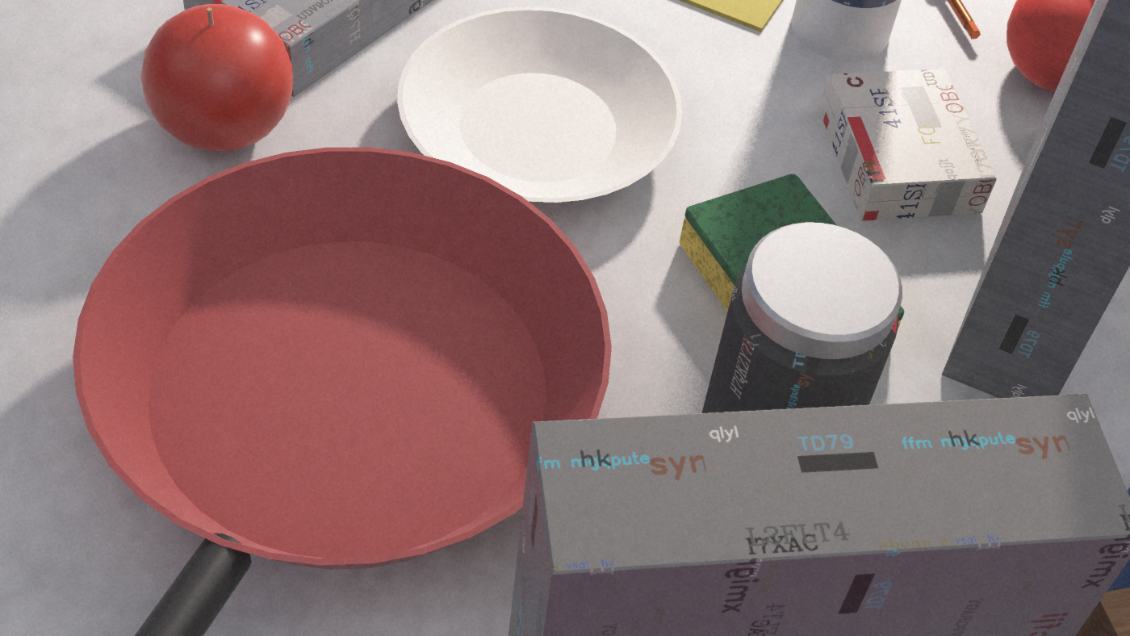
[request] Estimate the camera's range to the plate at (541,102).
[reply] Approximately 862 mm.
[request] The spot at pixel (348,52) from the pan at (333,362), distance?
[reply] Approximately 221 mm.
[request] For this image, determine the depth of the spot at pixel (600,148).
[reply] Approximately 843 mm.
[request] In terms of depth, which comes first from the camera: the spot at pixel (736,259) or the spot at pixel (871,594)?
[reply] The spot at pixel (871,594).
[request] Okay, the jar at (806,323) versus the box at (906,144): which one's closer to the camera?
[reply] The jar.
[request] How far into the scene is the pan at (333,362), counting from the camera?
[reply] Approximately 735 mm.
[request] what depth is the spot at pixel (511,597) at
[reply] Approximately 667 mm.
